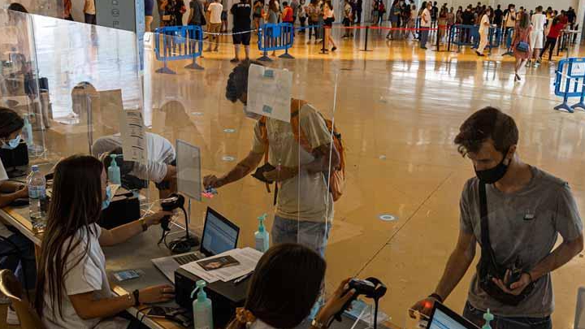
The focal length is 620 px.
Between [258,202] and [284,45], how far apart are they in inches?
442

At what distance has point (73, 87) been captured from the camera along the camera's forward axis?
237 inches

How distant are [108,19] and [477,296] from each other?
211 inches

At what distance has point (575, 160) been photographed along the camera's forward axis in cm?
653

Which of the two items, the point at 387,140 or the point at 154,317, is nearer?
the point at 154,317

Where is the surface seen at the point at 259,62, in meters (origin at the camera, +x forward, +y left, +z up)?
(3.26, 0.16, 0.52)

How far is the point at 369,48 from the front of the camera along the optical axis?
1918 centimetres

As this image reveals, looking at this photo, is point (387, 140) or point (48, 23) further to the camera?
point (387, 140)

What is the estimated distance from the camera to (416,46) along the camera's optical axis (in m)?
20.2

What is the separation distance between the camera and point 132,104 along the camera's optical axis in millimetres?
4514

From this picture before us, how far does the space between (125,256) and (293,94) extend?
4.07 feet

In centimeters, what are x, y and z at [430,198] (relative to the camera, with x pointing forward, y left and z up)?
(603, -137, -34)

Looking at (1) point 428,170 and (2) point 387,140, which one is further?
(2) point 387,140

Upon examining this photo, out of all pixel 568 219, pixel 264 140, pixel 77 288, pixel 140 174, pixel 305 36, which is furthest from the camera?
pixel 305 36

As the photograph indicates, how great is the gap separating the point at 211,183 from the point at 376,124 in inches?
227

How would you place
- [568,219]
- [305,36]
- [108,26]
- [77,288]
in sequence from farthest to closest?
[305,36]
[108,26]
[77,288]
[568,219]

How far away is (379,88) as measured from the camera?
12477 mm

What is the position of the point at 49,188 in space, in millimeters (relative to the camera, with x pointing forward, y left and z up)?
(4152, 1556, -159)

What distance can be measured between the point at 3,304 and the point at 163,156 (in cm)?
142

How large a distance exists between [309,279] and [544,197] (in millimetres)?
1007

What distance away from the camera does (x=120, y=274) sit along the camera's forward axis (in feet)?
10.0

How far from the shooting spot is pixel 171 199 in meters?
3.49

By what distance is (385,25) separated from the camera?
24.8 meters
